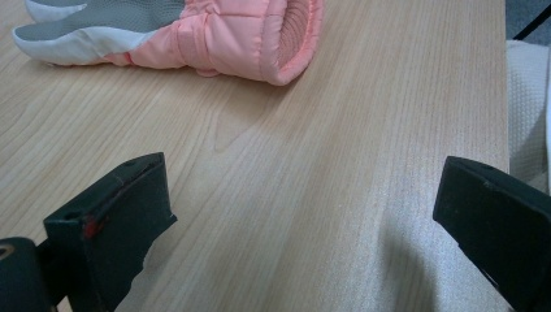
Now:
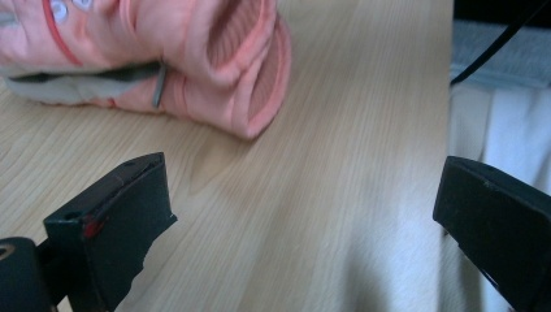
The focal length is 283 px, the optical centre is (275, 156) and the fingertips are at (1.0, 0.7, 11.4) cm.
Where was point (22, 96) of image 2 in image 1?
[34, 57]
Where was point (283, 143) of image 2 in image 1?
[317, 97]
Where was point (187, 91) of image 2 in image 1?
[210, 37]
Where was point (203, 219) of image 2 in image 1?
[229, 179]
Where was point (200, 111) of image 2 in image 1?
[225, 59]
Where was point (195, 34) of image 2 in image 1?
out of view
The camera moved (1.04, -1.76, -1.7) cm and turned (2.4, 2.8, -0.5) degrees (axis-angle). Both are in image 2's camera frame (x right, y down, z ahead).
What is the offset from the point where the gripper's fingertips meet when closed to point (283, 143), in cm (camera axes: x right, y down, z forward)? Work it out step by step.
Same point in image 1: (317, 97)
Lens distortion: small
With the camera's turn undone = (317, 97) rotated by (-2.4, -2.8, 0.5) degrees = (303, 110)
Shift in y = 110 - 143 = -33 px
Pixels from centre = 110 - 156 = -46 px
Depth = (focal length * move down - pixels from centre * move ahead) / shift = (283 * (-1.76) - (-46) * (-1.7)) / (-33) = (-498.08 - 78.2) / (-33) = -576.28 / (-33) = 17.5 cm
Right of the camera = (x - centre x) * depth / focal length = (283 - 275) * 17.5 / 283 = 0.5 cm
Down from the camera = (y - centre y) * depth / focal length = (143 - 156) * 17.5 / 283 = -0.8 cm
From the fingertips = (right, down, depth) - fingertips = (0.5, -0.8, 17.5) - (1.0, 0.7, 11.4) = (-0.5, -1.5, 6.1) cm
Between the fingers? no
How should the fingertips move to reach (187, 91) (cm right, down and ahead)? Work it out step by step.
Same point in image 1: (210, 37)
Lens distortion: small
With the camera's turn undone = (210, 37) rotated by (-2.4, -2.8, 0.5) degrees = (197, 49)
Shift in y = 49 - 91 = -42 px
Pixels from centre = 49 - 156 = -107 px
Depth = (focal length * move down - pixels from centre * move ahead) / shift = (283 * (-1.76) - (-107) * (-1.7)) / (-42) = (-498.08 - 181.9) / (-42) = -679.98 / (-42) = 16.2 cm
Right of the camera = (x - centre x) * depth / focal length = (187 - 275) * 16.2 / 283 = -5.0 cm
Down from the camera = (y - centre y) * depth / focal length = (91 - 156) * 16.2 / 283 = -3.7 cm
From the fingertips = (right, down, depth) - fingertips = (-5.0, -3.7, 16.2) - (1.0, 0.7, 11.4) = (-6.0, -4.4, 4.8) cm
Between the fingers? no
